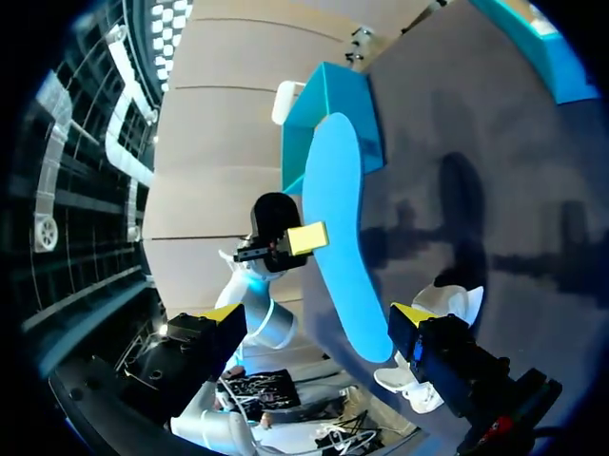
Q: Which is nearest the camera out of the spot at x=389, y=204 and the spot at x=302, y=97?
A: spot at x=389, y=204
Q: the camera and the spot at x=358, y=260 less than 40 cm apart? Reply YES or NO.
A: YES
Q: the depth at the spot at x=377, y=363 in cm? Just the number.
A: 44.7
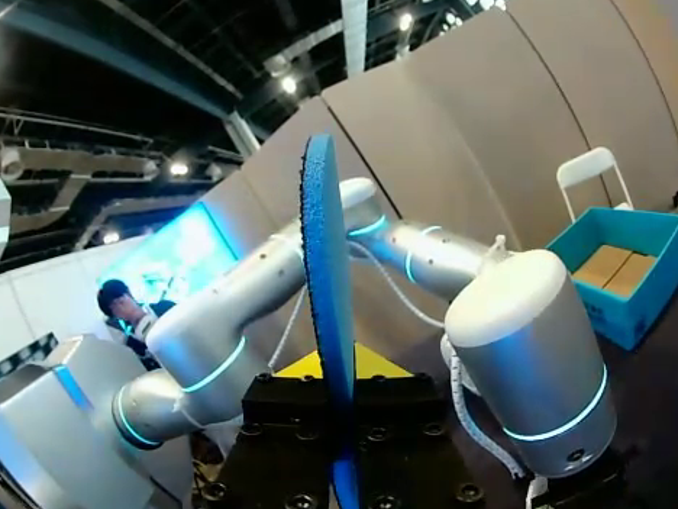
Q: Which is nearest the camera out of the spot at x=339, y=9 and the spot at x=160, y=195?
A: spot at x=339, y=9
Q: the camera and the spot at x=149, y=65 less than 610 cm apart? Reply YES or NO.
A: YES
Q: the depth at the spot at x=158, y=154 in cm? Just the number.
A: 511.3
